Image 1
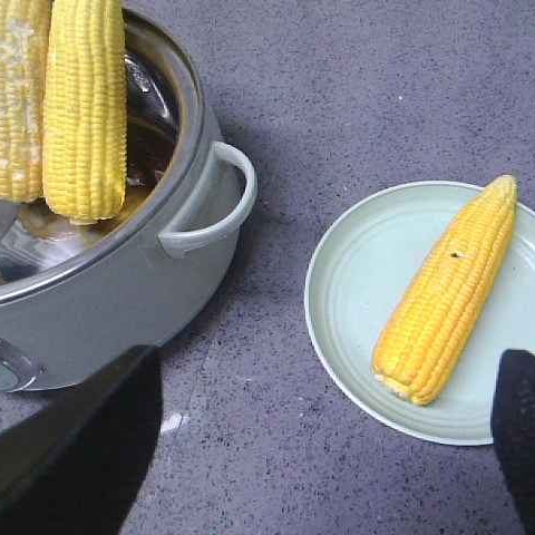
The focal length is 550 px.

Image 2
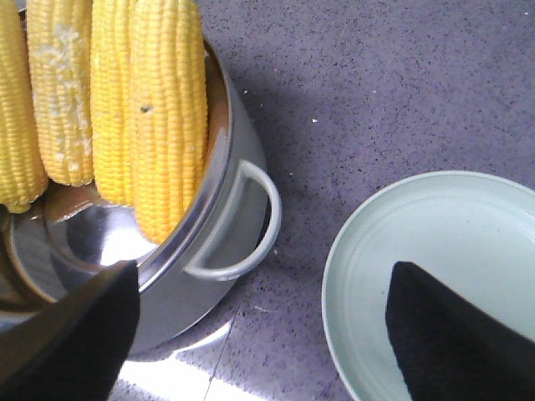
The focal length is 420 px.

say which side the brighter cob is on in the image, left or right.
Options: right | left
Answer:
left
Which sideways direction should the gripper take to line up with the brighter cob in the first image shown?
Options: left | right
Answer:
right
